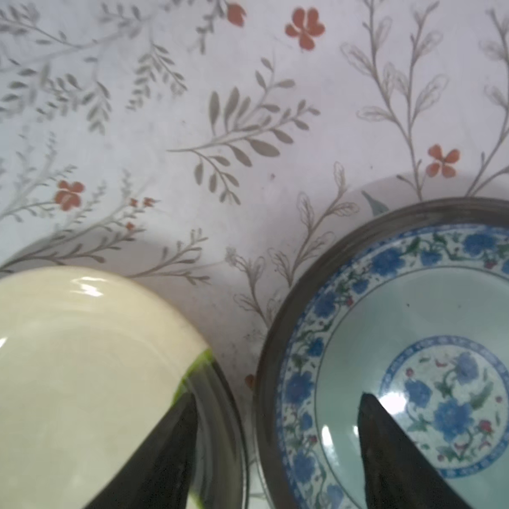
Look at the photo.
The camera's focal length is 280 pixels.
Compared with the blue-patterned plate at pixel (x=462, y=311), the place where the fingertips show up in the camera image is lower.
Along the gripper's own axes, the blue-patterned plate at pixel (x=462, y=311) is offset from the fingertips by 2.9 in right, 0.6 in up and 1.2 in forward.
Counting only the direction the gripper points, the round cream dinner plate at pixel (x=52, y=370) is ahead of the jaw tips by 1.2 in.
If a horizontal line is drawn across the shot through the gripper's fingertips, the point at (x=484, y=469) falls below it.
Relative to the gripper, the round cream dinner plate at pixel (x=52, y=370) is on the left.
